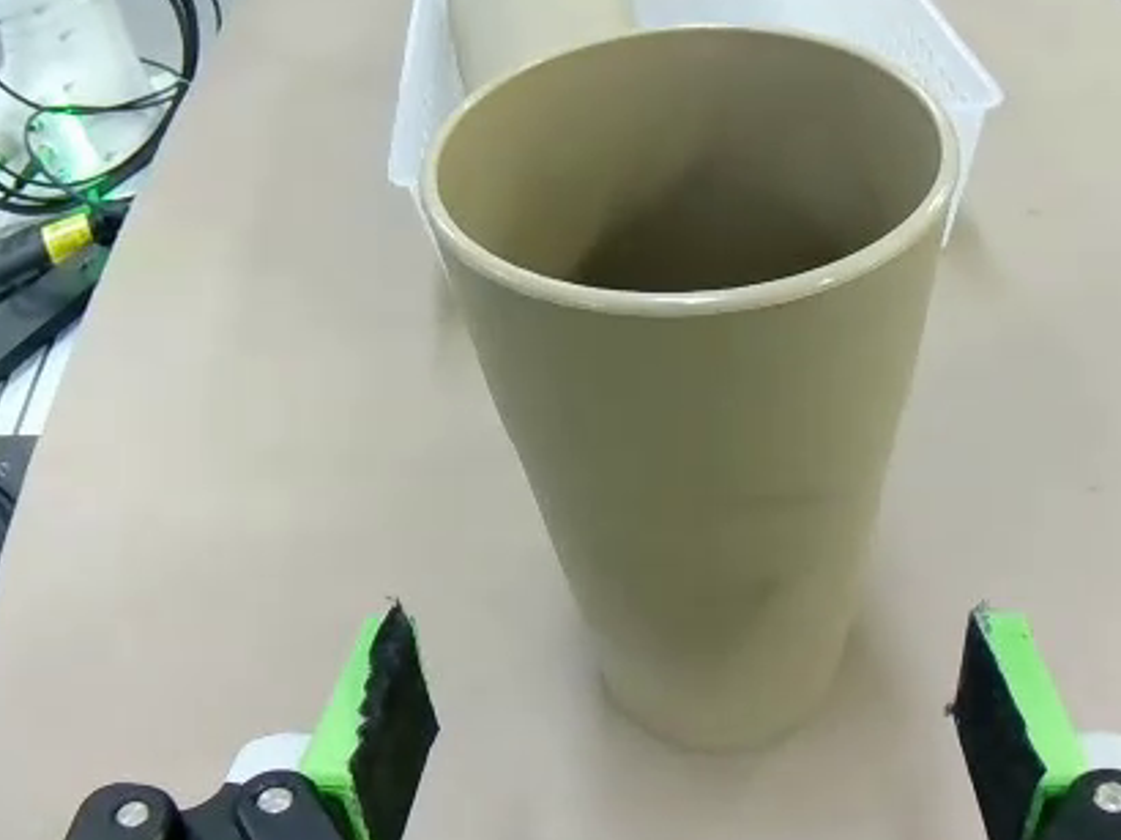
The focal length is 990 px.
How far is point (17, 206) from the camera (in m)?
0.654
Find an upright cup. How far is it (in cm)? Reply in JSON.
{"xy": [690, 343], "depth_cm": 13.1}
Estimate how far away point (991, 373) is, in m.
0.334
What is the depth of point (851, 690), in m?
0.251
